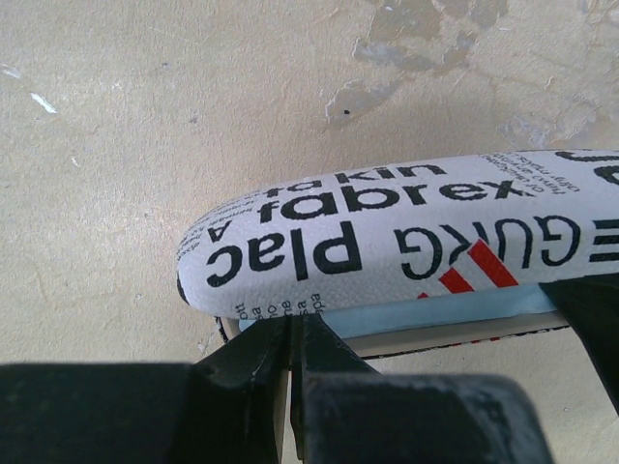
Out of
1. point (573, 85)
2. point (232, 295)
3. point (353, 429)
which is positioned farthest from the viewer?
point (573, 85)

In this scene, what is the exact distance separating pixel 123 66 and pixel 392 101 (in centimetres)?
10.4

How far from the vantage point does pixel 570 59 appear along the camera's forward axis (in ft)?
0.526

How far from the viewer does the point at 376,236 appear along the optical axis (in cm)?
7.3

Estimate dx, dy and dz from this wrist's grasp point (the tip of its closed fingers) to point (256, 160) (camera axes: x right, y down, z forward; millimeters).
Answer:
(-15, -54, 0)

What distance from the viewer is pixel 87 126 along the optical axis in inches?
5.48

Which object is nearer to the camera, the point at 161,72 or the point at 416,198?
the point at 416,198

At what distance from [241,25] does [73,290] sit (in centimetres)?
12.1

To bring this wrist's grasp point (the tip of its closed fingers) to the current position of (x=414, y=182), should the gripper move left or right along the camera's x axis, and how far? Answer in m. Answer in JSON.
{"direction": "right", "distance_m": 0.030}

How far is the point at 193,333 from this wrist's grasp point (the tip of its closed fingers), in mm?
43

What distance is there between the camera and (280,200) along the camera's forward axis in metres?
0.084

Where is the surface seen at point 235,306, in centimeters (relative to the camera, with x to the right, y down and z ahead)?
(-1.6, 1.4, 7.5)

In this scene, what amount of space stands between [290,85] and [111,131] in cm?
7.0

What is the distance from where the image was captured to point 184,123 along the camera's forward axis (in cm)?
14.3

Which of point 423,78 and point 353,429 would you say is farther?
point 423,78

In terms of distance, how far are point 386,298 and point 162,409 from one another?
53 millimetres

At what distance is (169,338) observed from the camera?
151mm

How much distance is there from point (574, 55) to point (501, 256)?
0.459ft

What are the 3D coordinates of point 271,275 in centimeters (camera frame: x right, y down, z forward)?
(-0.8, 0.8, 7.3)

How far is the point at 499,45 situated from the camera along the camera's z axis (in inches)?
6.13

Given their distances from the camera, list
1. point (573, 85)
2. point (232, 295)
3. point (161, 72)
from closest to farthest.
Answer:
1. point (232, 295)
2. point (161, 72)
3. point (573, 85)

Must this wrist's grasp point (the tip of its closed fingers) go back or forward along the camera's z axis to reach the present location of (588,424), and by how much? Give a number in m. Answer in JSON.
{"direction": "forward", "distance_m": 0.032}

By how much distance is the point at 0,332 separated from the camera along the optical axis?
0.143m

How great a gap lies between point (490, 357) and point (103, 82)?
0.646 feet

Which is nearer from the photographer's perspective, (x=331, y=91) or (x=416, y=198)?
(x=416, y=198)

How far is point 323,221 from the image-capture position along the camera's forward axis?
0.076 m

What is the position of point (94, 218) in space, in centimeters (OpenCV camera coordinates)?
(-8.4, -0.6, 14.3)
